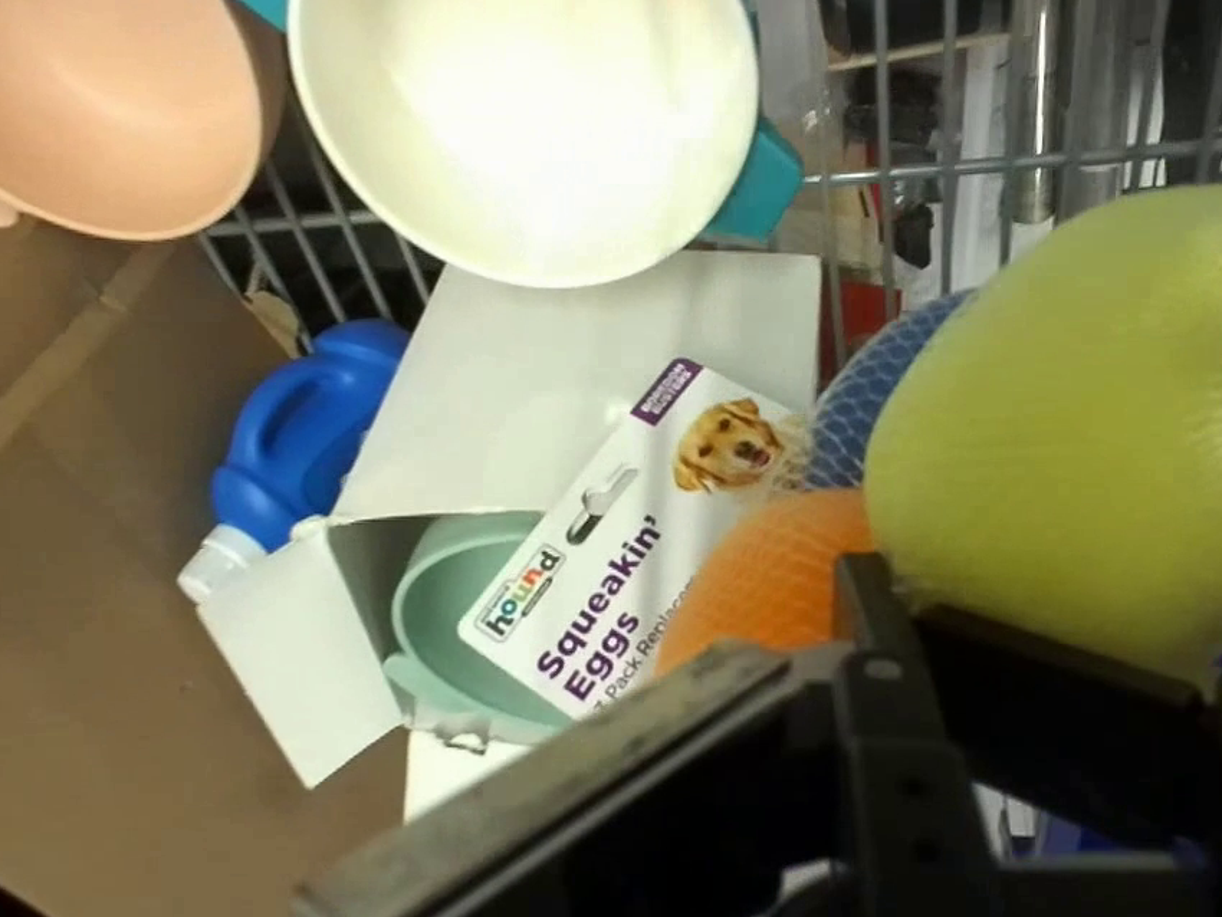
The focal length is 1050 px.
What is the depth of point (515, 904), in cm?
9.0
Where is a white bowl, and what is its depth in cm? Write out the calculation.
Location: (536, 124)
Opposite edges: (322, 143), (749, 143)
Apparent size = 749 − 322 = 427 px
Physical size ≈ 12.0 cm
Distance = focal length × physical size ÷ apparent size = 1050 × 12.0 ÷ 427 = 29.5 cm
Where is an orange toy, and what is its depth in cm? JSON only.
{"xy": [748, 598], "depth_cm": 16.3}
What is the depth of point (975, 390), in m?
0.14
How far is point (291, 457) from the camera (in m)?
0.38
